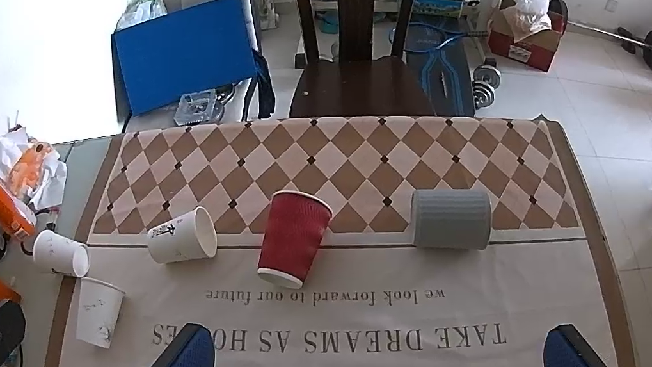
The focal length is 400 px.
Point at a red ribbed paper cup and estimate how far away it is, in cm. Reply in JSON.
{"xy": [298, 216], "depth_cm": 49.0}
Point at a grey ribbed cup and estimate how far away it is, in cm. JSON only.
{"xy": [444, 216], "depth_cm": 49.9}
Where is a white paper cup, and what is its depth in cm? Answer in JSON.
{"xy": [188, 237], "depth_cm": 48.1}
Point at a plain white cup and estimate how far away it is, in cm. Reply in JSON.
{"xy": [99, 298], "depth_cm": 42.5}
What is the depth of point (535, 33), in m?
1.82
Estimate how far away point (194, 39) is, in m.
1.05
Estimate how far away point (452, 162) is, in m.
0.65
